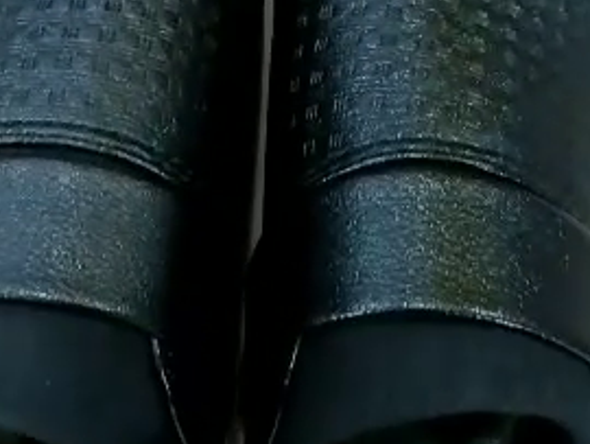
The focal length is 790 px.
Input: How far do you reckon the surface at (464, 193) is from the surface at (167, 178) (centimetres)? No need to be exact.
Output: 5 cm.
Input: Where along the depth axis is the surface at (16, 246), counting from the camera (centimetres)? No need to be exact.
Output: 11 cm.
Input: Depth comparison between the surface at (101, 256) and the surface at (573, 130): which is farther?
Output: The surface at (573, 130).
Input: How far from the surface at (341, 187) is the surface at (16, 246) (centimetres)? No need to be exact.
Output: 5 cm.
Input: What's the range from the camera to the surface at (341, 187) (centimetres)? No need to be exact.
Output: 12 cm.
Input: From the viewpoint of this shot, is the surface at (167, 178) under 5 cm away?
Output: No.
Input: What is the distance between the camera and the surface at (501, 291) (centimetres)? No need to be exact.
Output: 11 cm.
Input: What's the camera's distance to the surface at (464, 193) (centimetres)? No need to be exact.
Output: 12 cm.
